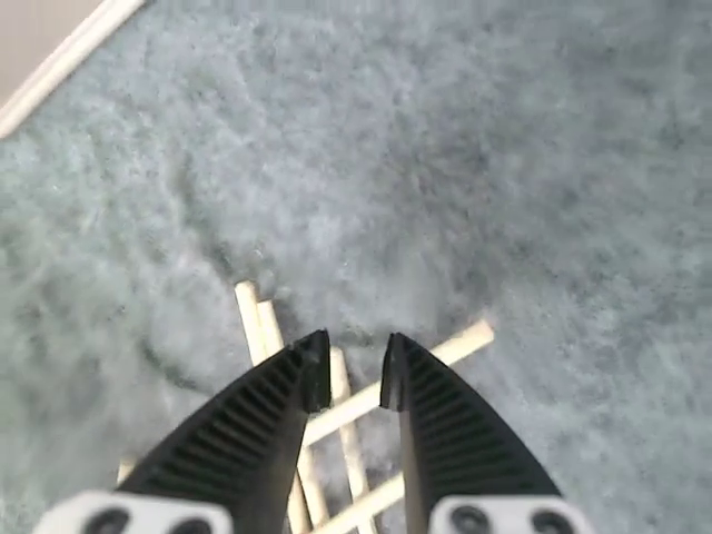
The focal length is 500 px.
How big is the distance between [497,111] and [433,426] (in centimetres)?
8.5

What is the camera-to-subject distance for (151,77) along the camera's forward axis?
0.521 ft

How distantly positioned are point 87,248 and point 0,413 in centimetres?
8.1

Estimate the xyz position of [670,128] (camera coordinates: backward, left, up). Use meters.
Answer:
(-0.125, -0.075, 0.035)

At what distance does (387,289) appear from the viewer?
0.489 ft

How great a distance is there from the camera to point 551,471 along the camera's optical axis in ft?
0.47

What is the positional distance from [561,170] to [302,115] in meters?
0.07

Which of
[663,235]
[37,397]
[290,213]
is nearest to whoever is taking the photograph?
[663,235]

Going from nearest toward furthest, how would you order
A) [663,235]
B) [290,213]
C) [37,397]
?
[663,235] → [290,213] → [37,397]

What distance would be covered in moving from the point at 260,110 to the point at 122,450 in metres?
0.13

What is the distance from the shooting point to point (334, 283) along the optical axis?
0.502 ft

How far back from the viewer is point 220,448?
0.292ft

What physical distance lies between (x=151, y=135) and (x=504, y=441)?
13.9 centimetres

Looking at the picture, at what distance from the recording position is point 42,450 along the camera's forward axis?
192mm

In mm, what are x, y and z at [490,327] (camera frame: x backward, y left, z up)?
(-143, -35, -17)

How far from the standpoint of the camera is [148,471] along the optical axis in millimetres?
82

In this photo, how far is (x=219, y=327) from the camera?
165mm

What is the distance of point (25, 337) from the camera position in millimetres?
186

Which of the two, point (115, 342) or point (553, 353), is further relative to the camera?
point (115, 342)

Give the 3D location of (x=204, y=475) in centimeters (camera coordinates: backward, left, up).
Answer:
(-8.3, 2.7, -3.4)

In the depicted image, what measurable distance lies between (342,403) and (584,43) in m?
0.12

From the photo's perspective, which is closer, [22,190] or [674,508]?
[674,508]
